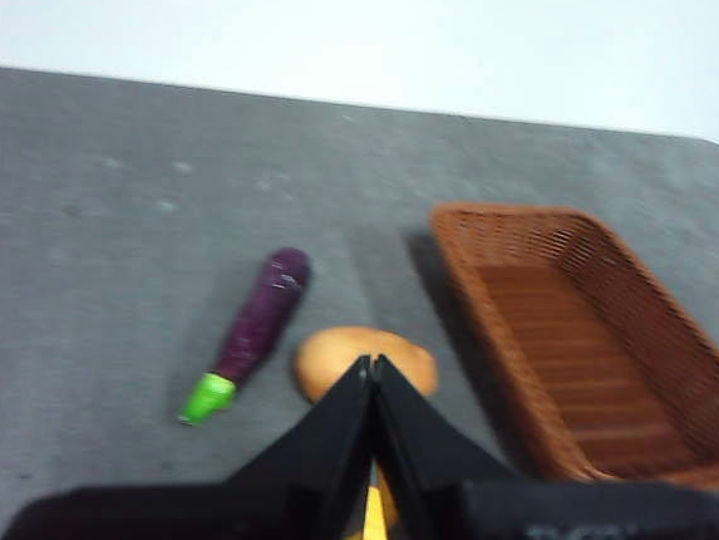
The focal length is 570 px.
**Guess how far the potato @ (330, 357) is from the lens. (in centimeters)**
Approximately 36.5 centimeters.

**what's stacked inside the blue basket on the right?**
The basket is brown rather than blue, and it looks empty.

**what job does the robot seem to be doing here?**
Probably picking up toy produce, maybe to put in the basket.

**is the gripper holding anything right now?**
It doesn't clearly appear to be holding anything, though a yellow object is partly hidden behind the fingers.

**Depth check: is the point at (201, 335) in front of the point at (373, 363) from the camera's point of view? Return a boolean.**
False

